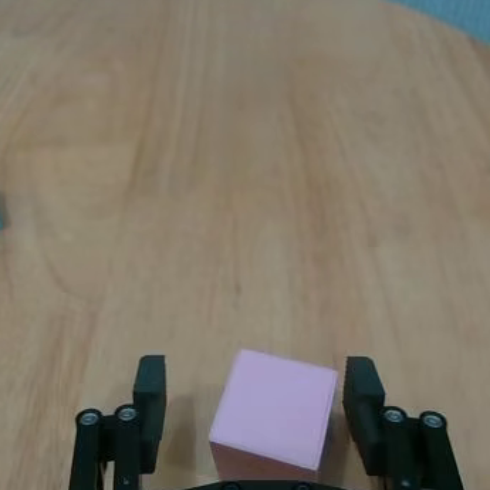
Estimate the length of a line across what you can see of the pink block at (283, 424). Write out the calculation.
Physical size ≈ 3.0 cm
Opposite edges: (217, 410), (325, 433)
Apparent size = √((325 − 217)² + (433 − 410)²) = 110 px
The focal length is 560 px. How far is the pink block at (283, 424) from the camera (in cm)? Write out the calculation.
Depth = focal length × physical size ÷ apparent size = 560 × 3.0 ÷ 110 = 15.3 cm
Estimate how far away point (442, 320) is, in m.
0.205
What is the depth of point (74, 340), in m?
0.215
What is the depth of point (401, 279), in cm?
22.0
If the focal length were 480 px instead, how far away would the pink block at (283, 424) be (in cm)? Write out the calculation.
Depth = focal length × physical size ÷ apparent size = 480 × 3.0 ÷ 110 = 13.1 cm
